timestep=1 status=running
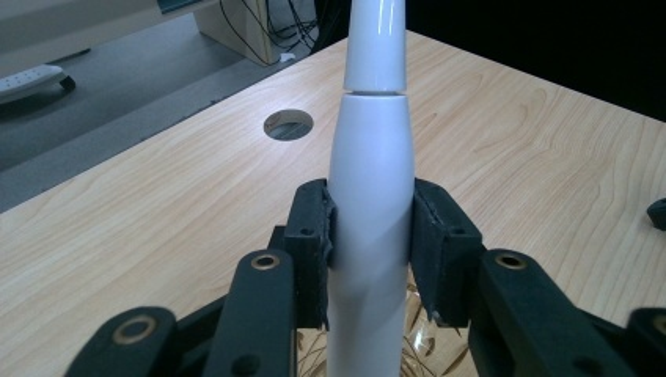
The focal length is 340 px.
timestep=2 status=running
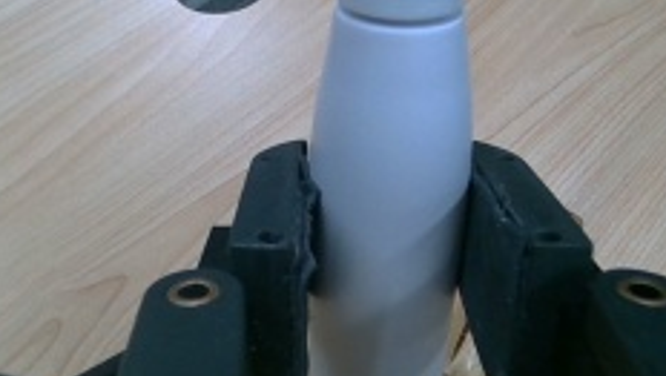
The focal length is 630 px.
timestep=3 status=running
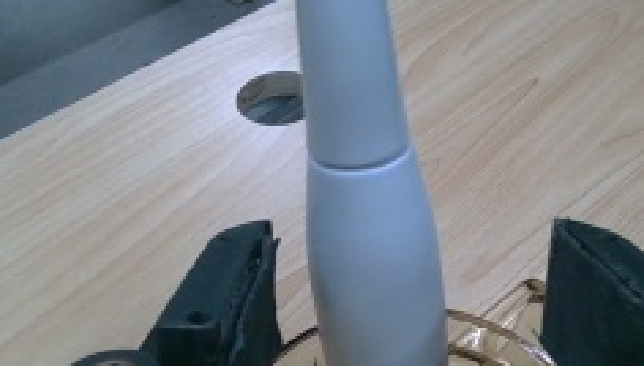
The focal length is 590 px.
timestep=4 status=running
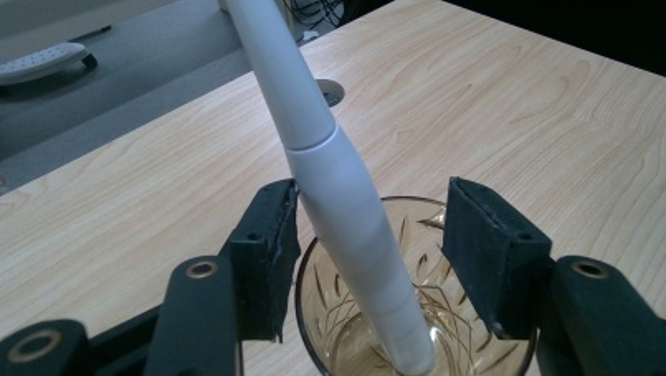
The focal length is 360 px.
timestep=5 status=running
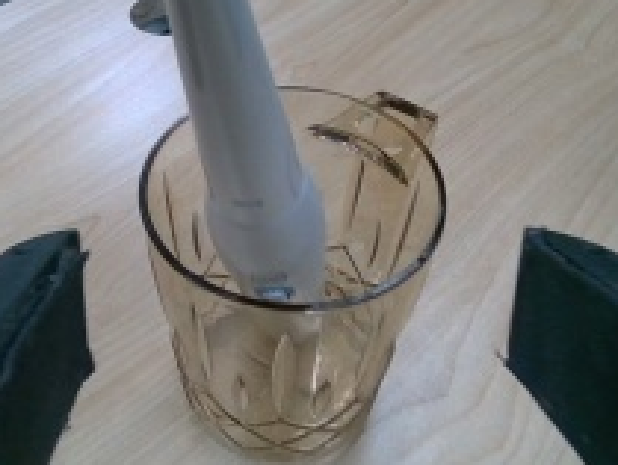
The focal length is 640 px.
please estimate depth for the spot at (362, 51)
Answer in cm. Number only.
37
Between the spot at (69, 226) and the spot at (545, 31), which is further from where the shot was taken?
spot at (545, 31)
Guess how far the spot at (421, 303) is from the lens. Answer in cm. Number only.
26
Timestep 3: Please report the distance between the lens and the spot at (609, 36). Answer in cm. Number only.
37
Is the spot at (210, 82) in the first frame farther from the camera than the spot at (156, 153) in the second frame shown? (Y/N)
Y
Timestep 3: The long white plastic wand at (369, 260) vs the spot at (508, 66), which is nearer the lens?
long white plastic wand at (369, 260)
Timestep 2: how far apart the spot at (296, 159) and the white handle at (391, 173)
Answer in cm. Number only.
2
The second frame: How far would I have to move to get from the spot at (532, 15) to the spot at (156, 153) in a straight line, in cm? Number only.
19
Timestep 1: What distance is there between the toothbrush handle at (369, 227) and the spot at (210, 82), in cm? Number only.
160
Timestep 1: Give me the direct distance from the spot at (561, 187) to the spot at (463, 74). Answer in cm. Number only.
18
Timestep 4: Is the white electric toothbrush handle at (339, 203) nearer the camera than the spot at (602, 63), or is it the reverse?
white electric toothbrush handle at (339, 203)
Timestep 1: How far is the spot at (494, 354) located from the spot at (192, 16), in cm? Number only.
231
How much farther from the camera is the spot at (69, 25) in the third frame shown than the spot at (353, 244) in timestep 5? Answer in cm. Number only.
139
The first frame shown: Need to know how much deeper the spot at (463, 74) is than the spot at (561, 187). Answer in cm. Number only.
11
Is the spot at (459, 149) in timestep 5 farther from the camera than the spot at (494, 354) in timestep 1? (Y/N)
Y
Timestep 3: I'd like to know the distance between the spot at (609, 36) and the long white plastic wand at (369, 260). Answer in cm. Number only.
35
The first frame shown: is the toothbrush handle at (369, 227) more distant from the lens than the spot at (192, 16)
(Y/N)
N
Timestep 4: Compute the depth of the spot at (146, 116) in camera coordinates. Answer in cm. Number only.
133
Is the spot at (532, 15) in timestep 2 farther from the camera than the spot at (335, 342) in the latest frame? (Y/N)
Y
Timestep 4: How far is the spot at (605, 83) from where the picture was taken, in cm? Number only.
34
